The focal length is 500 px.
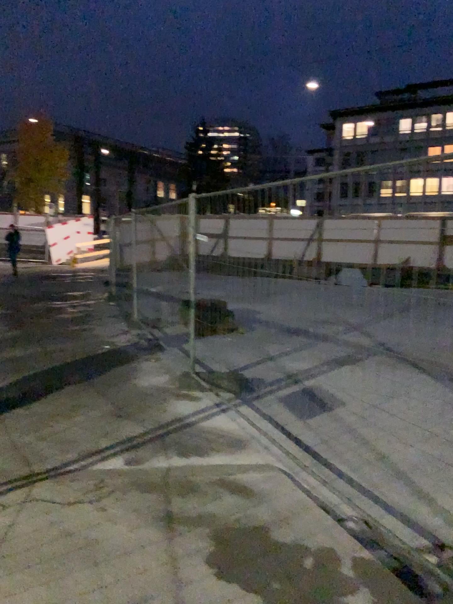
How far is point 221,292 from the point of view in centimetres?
438

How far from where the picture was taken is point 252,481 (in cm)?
319

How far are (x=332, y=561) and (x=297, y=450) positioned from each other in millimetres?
1305

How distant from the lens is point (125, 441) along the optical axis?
382cm

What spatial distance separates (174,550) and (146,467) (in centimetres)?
99

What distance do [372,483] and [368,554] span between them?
78 centimetres

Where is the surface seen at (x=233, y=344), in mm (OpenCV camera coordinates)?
(66, 408, 4164)

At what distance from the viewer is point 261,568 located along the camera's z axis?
2.29 m

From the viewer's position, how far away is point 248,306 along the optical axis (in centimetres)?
392

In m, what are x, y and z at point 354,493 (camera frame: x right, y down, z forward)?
(0.78, 1.20, 3.05)

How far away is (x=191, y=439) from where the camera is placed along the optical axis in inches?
153

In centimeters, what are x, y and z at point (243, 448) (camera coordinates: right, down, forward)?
(13, 113, 370)

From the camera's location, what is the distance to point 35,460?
3467 millimetres

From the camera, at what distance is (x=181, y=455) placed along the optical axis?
3.57 metres

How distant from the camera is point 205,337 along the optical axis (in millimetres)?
4750

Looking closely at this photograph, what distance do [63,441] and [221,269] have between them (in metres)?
1.90

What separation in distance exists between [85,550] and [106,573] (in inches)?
8.9
